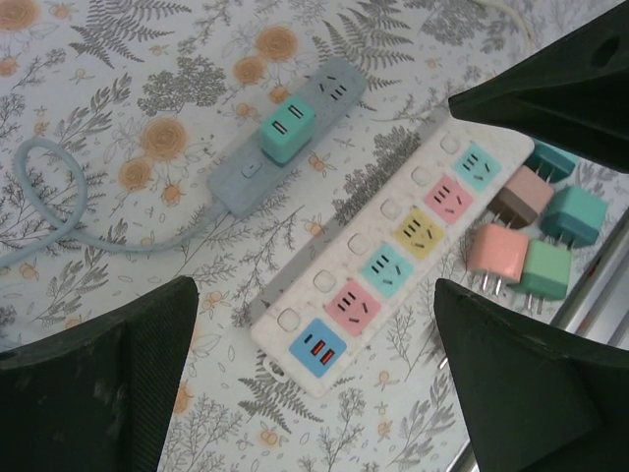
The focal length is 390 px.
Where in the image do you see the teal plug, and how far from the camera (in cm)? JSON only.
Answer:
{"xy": [286, 129], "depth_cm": 28.9}

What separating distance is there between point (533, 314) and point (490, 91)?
10.70 inches

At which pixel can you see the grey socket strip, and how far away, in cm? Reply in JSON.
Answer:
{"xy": [329, 88], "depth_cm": 34.9}

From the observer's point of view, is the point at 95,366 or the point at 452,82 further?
the point at 452,82

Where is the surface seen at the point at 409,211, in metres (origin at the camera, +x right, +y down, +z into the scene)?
(0.084, -0.021, 0.329)

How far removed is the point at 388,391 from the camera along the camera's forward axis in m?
0.329

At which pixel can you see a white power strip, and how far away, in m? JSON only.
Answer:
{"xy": [393, 208], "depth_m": 0.327}

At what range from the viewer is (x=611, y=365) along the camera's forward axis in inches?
2.54

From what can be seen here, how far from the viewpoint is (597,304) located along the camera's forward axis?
0.359 m

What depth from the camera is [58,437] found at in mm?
72

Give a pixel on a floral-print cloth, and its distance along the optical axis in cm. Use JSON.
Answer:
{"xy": [119, 59], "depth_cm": 36.8}

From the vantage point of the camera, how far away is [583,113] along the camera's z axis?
0.454 feet

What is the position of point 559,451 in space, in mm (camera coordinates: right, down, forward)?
(47, 40, 72)

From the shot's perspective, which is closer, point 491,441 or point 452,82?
point 491,441

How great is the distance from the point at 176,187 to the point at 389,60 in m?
0.247

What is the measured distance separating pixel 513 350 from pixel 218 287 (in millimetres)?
279

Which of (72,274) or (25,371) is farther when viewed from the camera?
(72,274)

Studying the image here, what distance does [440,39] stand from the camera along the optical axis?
1.311 ft

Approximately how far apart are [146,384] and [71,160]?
0.282m

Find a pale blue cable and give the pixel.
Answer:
(81, 195)

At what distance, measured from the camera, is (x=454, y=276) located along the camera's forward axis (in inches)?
13.90

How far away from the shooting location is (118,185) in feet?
1.132
